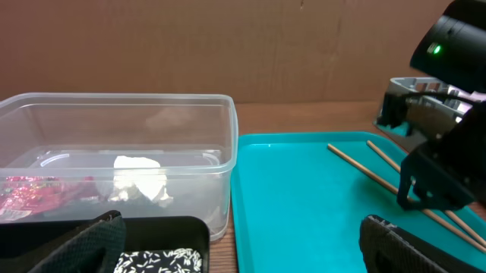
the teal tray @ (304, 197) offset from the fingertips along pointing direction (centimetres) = 19.8
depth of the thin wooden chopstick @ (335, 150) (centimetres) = 42.9
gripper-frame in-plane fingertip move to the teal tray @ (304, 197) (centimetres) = 8.5 right, 15.2 down
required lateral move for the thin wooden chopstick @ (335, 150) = right
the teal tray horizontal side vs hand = right
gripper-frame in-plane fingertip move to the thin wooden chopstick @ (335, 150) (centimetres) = 15.9 right, 13.7 down
